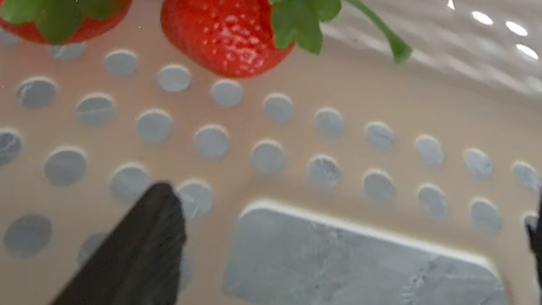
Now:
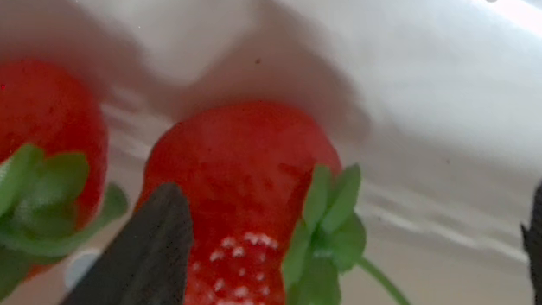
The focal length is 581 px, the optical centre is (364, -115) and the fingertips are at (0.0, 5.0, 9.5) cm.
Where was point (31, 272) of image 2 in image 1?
[84, 33]
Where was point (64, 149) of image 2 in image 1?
out of view
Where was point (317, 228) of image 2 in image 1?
out of view
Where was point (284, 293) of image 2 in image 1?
[279, 28]
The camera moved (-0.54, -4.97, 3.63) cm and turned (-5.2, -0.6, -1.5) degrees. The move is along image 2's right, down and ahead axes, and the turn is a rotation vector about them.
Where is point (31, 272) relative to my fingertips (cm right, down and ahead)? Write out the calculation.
Same point in image 1: (84, 33)
Lens distortion: small
With the camera's turn undone = (84, 33) rotated by (5.2, 0.6, 1.5) degrees = (93, -30)
Parallax in y = -30 - 272 = -302 px
Pixels from centre = -30 - (-115) = 85 px
Depth = (focal length * move down - pixels from centre * move ahead) / parallax = (581 * (-4.97) - 85 * 3.63) / (-302) = (-2887.57 - 308.55) / (-302) = -3196.12 / (-302) = 10.6 cm
Right of the camera ≈ -6.1 cm
Down from the camera ≈ 6.6 cm
Offset = (right, down, depth) - fingertips = (-6.1, 6.6, 10.6) - (0.0, 5.0, 9.5) = (-6.1, 1.6, 1.1) cm
Is that point where the fingertips would close? no
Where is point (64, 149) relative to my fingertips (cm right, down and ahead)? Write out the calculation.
Same point in image 1: out of view, so can't triangulate
Depth by eye ≈ 10.9 cm
Right of the camera ≈ -5.6 cm
Down from the camera ≈ 4.6 cm
Offset = (right, down, depth) - fingertips = (-5.6, 4.6, 10.9) - (0.0, 5.0, 9.5) = (-5.6, -0.4, 1.4) cm
Is that point where the fingertips would close? no
